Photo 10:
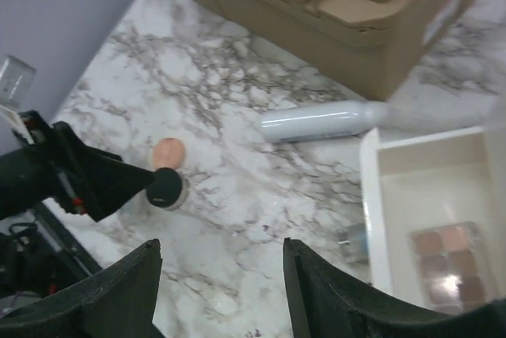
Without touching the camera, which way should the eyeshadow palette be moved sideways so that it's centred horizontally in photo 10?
Left
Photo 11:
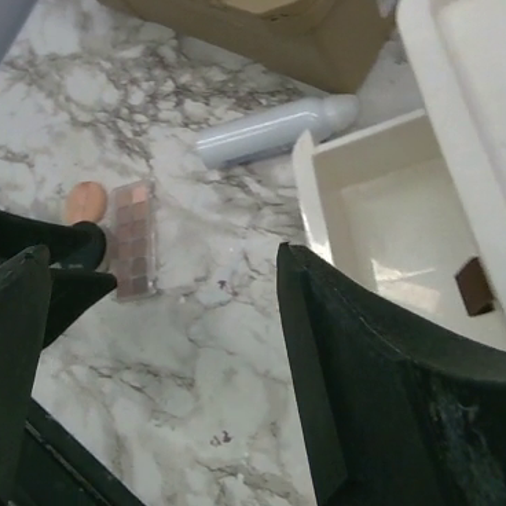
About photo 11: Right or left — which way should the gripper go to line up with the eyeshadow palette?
Left
